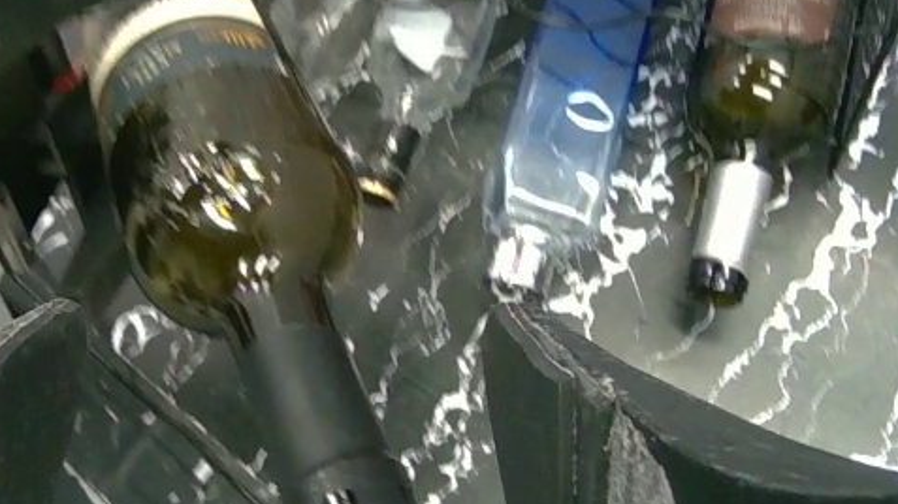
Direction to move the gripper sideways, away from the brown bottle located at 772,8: left.
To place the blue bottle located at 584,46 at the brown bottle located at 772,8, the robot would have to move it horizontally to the right in the image.
